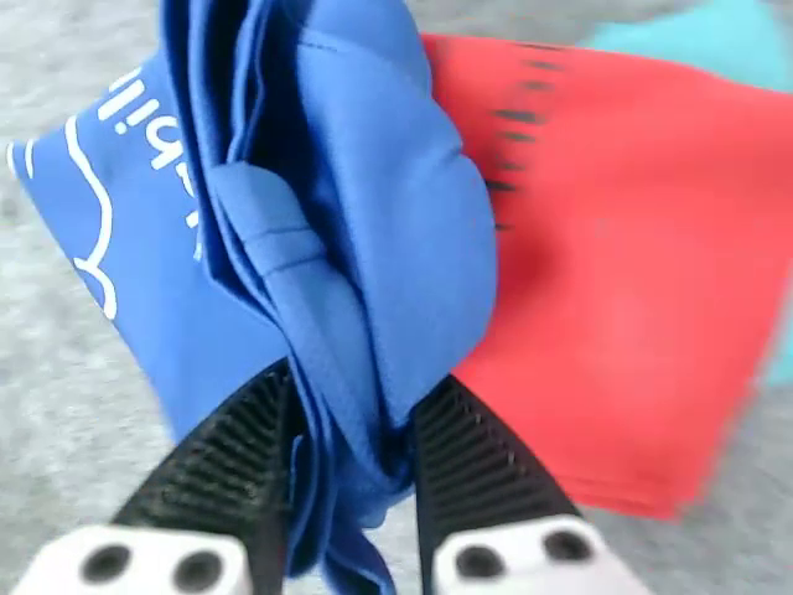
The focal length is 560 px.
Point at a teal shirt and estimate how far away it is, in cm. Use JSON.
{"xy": [694, 30], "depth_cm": 19.3}
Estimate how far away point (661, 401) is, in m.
0.186
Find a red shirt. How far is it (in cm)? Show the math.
Location: (595, 274)
Edge pixels: (607, 53), (607, 508)
Span in the image = 508 - 53 = 455 px
Actual span ~ 15.0 cm
Distance = focal length * actual span / span in the image = 560 * 15.0 / 455 = 18.5 cm
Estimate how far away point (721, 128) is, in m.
0.161
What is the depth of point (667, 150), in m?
0.165
